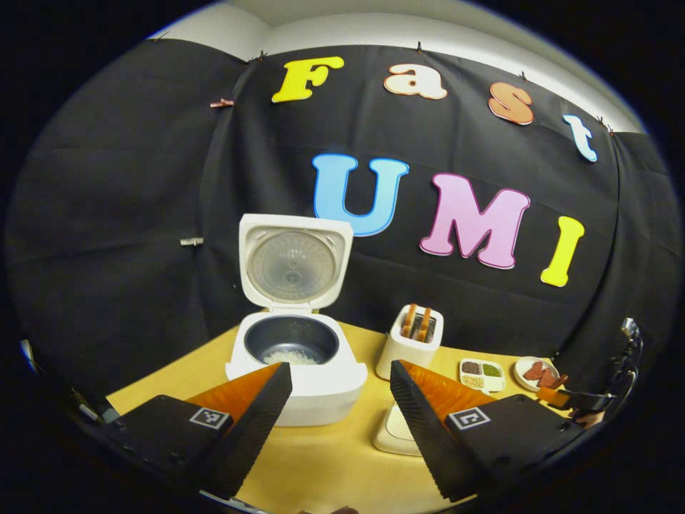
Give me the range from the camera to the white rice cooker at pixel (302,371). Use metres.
0.29

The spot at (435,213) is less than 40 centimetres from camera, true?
no

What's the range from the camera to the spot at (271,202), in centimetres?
79

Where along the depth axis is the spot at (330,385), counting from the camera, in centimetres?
28

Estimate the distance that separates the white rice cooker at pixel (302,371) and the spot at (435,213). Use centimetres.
63

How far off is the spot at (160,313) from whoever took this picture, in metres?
0.69

